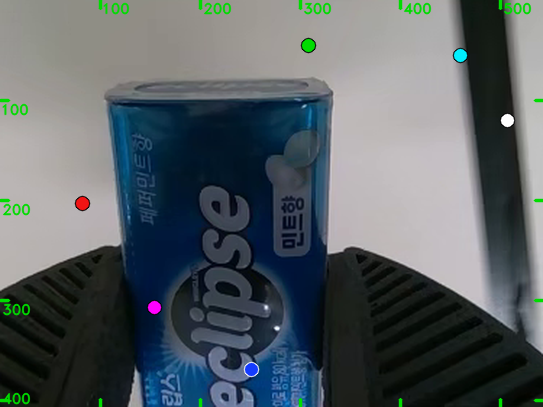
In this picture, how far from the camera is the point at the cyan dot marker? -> 19.2 cm
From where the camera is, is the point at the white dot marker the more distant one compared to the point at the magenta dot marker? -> yep
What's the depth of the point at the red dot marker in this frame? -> 19.9 cm
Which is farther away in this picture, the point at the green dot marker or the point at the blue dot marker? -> the point at the green dot marker
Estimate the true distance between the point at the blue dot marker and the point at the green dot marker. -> 11.9 cm
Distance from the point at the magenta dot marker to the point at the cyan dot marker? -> 14.0 cm
